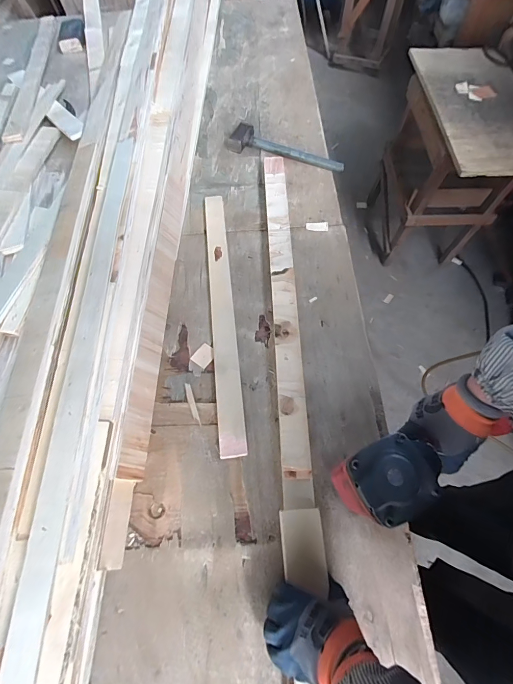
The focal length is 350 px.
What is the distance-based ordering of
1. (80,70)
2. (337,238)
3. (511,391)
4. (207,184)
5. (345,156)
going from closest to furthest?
1. (511,391)
2. (337,238)
3. (207,184)
4. (80,70)
5. (345,156)

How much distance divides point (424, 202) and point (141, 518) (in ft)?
4.240

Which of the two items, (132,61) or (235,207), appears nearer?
(235,207)

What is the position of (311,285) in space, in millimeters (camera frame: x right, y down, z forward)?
(118, -121, 747)

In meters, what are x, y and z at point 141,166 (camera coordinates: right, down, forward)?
(-0.253, -0.385, 0.762)

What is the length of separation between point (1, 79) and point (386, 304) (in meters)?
1.578

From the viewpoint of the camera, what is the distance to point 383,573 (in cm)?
52.0

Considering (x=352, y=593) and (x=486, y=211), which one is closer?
(x=352, y=593)

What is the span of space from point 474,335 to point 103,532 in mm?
1439

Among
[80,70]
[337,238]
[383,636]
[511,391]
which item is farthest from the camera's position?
[80,70]

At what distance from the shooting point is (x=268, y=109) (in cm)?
102.1

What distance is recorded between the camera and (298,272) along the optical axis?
0.760m

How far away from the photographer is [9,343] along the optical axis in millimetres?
680

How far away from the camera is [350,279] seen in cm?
74.5

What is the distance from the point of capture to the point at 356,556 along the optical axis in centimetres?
53.1

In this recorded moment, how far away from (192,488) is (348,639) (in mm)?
293

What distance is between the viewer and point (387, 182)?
4.771ft

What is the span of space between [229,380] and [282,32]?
1280mm

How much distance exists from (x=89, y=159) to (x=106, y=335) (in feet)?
1.667

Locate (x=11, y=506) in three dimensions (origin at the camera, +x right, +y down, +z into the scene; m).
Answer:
(-0.324, 0.218, 0.459)

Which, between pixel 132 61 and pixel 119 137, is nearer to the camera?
pixel 119 137

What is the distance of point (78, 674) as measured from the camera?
1.452 ft

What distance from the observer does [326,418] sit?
618 millimetres
